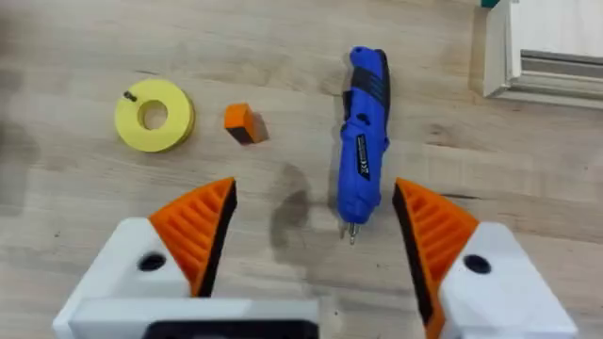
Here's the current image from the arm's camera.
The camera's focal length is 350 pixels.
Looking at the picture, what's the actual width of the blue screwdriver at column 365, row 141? about 5.1 cm
